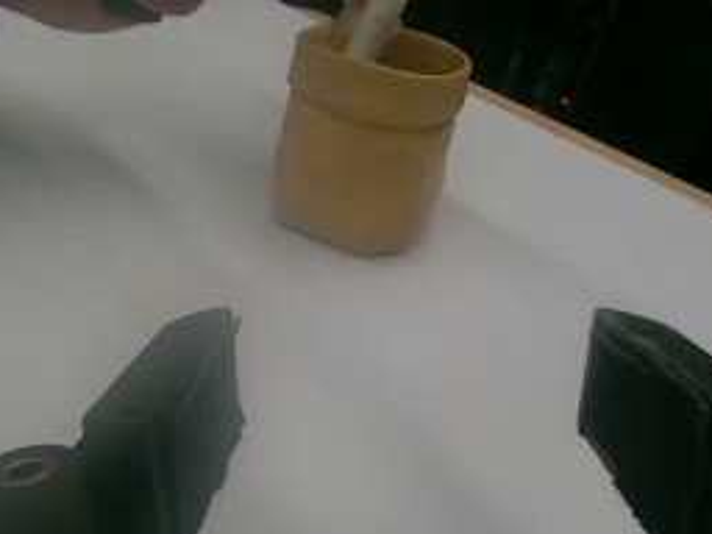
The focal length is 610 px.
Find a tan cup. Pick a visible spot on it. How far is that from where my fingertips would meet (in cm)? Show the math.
Where the fingertips would meet: pixel (411, 368), depth ~ 11.2 cm
Tan cup: pixel (365, 146), depth ~ 22.5 cm
Forward = object depth - fingertip depth = 22.5 - 11.2 = 11.3 cm
Right of the fingertips ~ -0.8 cm
Down from the fingertips ~ -7.6 cm
Total distance = sqrt(forward**2 + right**2 + down**2) = sqrt(11.3**2 + (-0.8)**2 + (-7.6)**2) = 13.6 cm
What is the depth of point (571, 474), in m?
0.18
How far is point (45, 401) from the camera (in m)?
0.17
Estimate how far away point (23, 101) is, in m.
0.31
